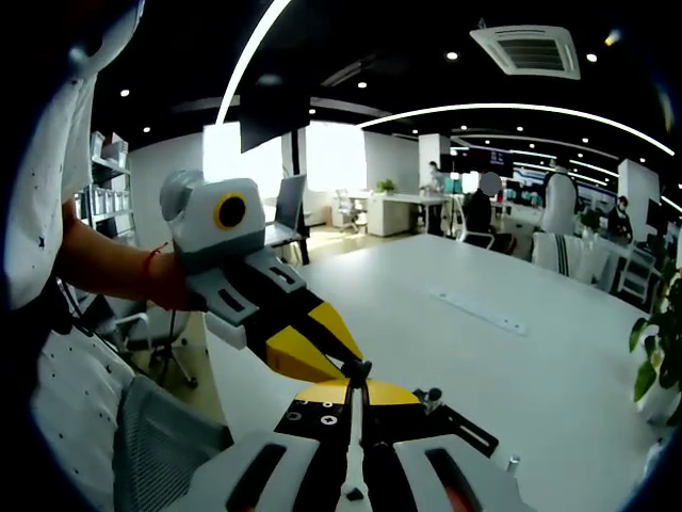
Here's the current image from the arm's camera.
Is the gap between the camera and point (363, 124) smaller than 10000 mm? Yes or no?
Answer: Yes
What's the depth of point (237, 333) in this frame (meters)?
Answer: Its depth is about 0.122 m.
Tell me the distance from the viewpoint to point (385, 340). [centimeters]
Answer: Its depth is about 45.1 cm.
